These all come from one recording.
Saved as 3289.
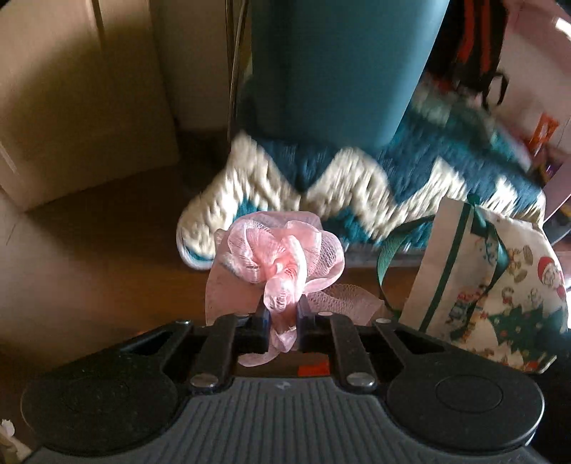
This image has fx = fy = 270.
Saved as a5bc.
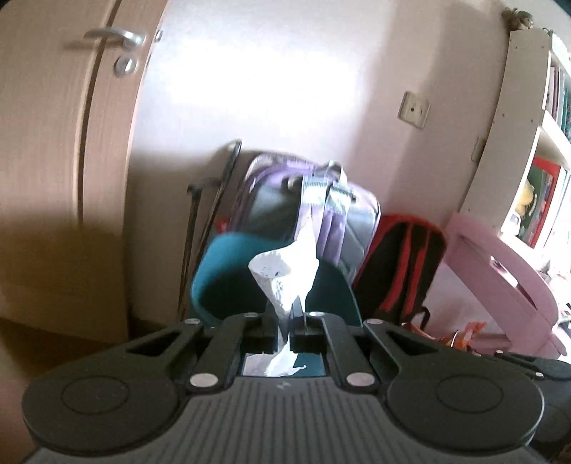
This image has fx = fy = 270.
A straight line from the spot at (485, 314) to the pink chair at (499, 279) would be 0.70 m long.
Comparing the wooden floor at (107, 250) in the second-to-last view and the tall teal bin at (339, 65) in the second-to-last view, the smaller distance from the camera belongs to the tall teal bin.
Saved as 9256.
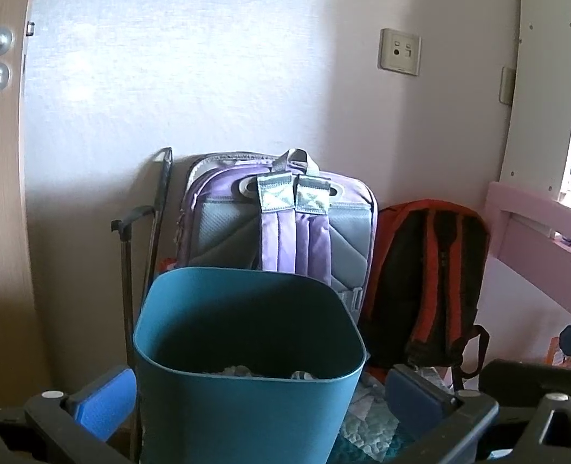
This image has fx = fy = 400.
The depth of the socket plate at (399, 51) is 0.72 m.
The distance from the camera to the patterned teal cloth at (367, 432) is 0.63 m.
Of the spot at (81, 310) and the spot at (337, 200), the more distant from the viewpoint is the spot at (81, 310).
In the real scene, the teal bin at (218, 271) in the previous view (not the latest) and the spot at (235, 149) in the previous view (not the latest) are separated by 0.34 m, point to point.
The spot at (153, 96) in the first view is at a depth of 0.60 m.
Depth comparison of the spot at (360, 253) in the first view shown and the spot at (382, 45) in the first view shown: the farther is the spot at (360, 253) in the first view shown.
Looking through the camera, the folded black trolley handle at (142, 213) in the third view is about 0.69 m away.
